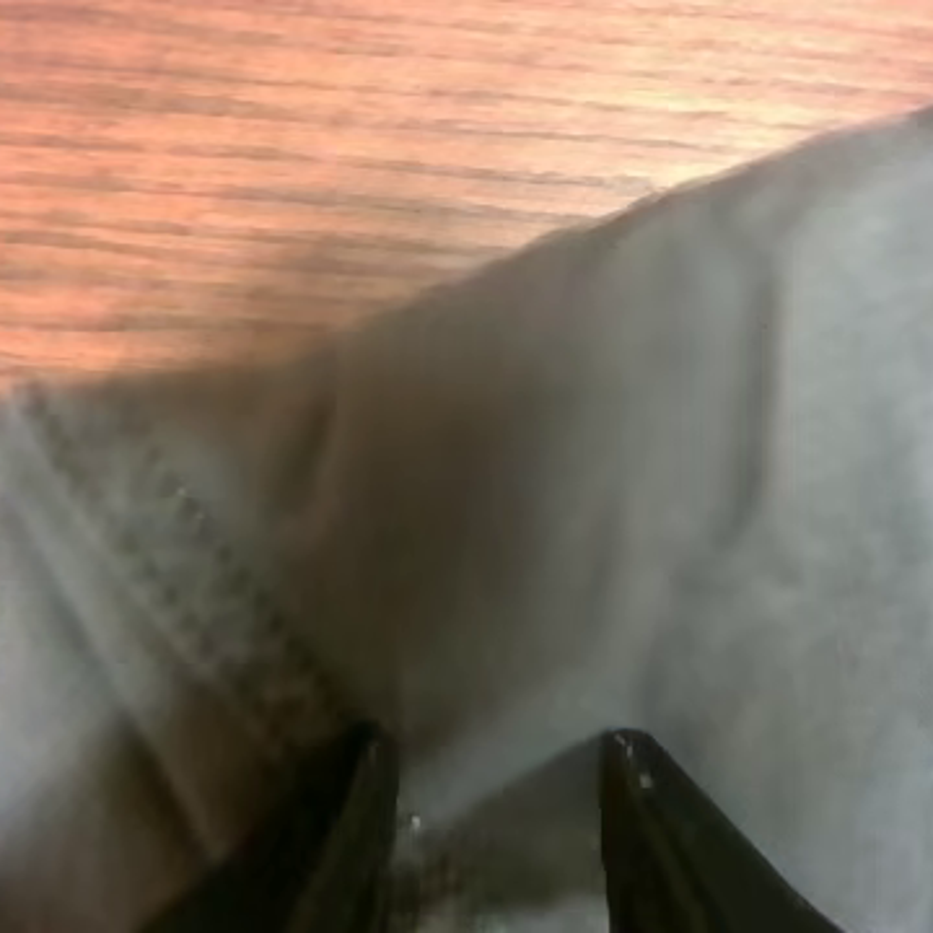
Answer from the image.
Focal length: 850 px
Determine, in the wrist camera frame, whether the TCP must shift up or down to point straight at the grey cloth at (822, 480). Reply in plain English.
Up, in the image.
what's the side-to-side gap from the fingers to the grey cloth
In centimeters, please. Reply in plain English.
4.2 cm to the right, more or less.
